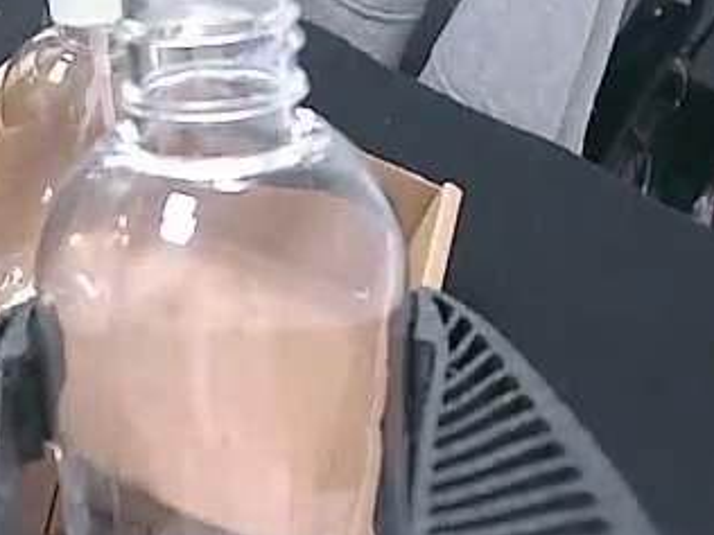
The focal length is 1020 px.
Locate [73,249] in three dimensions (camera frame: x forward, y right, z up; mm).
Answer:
(109, -30, 2)

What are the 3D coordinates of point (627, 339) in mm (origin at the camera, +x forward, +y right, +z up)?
(391, 96, -25)

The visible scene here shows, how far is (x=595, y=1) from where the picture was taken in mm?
461

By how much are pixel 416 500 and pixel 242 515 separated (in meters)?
0.024

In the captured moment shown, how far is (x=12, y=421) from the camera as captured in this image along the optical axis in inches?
4.38

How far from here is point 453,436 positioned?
10.5cm

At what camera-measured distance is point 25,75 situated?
232mm

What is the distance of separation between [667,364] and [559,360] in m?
0.044

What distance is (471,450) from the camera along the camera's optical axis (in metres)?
0.103

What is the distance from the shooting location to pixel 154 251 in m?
0.104

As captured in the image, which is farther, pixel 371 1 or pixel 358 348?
pixel 371 1

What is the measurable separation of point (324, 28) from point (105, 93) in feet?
0.841

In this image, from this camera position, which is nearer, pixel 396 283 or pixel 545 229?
pixel 396 283

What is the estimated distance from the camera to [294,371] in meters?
0.109

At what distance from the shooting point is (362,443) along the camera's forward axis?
0.118 meters

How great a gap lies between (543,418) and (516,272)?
0.962 ft

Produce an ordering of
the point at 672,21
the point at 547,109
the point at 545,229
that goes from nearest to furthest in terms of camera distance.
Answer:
the point at 545,229, the point at 547,109, the point at 672,21

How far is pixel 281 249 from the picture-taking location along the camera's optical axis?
0.106 meters

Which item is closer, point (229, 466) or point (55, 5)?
point (229, 466)

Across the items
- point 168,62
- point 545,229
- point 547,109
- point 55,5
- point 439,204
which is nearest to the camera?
point 168,62

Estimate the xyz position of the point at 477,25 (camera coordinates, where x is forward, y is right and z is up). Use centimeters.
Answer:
(49.1, 5.8, 11.5)

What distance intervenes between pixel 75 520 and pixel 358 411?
0.036 m

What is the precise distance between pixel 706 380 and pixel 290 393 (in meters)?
0.310
